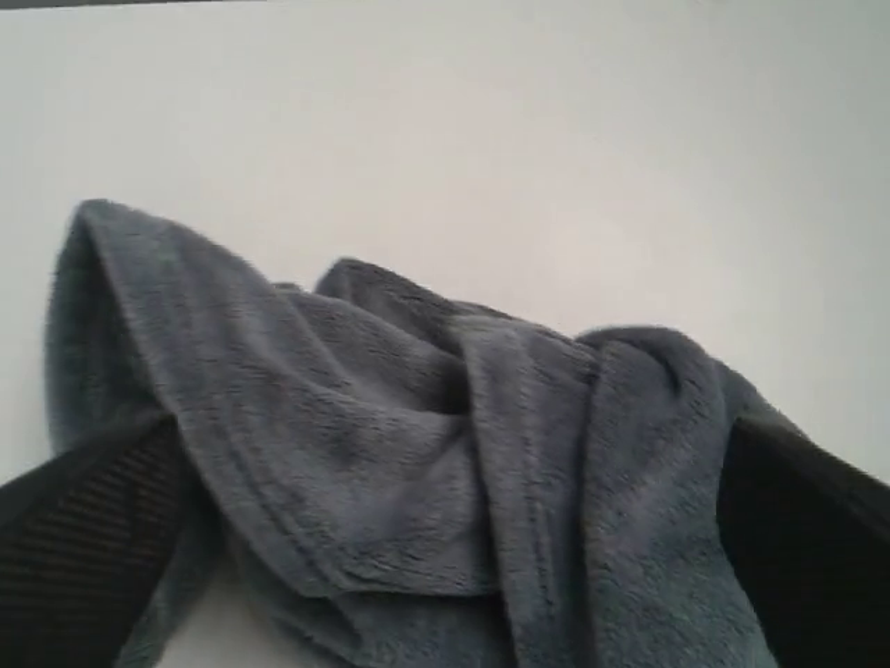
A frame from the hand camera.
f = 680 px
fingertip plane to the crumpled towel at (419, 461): 10.4 centimeters
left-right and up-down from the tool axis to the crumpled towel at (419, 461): 0.9 centimeters to the left / 6.0 centimeters down
